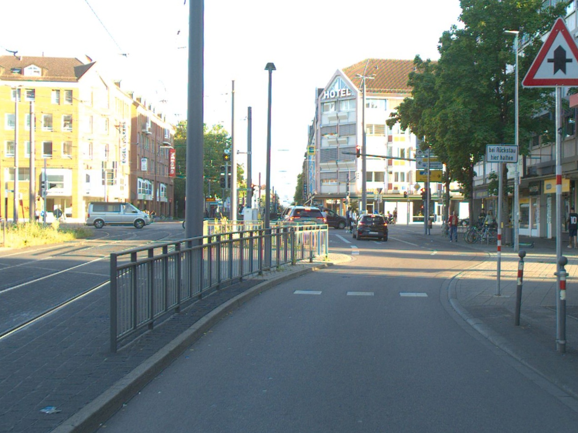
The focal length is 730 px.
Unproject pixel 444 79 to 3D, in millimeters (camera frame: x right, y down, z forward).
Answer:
(7004, -5910, 32666)

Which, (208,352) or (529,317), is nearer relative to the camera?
(208,352)

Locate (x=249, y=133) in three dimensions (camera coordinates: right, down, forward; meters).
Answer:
(-2.00, -4.04, 37.72)

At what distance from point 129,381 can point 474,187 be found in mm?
45502

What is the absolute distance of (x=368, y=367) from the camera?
7409 millimetres

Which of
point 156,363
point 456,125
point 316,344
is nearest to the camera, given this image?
point 156,363

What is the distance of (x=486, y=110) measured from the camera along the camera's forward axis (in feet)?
105

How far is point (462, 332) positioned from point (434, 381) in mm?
2928

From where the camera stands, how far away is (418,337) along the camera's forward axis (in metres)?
9.13

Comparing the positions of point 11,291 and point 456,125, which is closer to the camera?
point 11,291

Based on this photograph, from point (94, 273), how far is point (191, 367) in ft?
33.0

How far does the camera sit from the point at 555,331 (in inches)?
336

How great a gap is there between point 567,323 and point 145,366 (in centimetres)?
594

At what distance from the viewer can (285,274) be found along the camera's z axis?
16532 mm

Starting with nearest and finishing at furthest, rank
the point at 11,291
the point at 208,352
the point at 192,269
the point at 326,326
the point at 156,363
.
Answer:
1. the point at 156,363
2. the point at 208,352
3. the point at 326,326
4. the point at 192,269
5. the point at 11,291

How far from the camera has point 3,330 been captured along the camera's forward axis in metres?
9.14

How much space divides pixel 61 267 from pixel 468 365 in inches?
539

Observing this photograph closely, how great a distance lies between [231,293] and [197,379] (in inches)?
230

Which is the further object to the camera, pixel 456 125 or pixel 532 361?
pixel 456 125

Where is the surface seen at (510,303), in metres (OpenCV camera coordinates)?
(3.76, 1.41, 12.26)

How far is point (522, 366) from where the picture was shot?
749cm

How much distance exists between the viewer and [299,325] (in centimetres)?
1012

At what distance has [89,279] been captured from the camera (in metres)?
15.6
